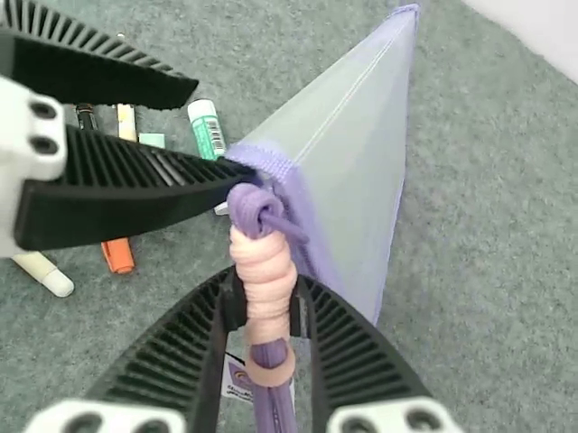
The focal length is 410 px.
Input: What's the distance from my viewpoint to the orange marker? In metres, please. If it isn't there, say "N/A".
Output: Depth: 0.251 metres.
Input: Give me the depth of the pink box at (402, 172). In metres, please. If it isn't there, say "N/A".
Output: N/A
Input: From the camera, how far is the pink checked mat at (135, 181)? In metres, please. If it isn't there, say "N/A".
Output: N/A
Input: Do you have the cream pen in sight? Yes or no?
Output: yes
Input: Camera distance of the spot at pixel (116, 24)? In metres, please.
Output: About 0.307 metres from the camera.
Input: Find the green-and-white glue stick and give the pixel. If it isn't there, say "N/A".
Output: (209, 126)
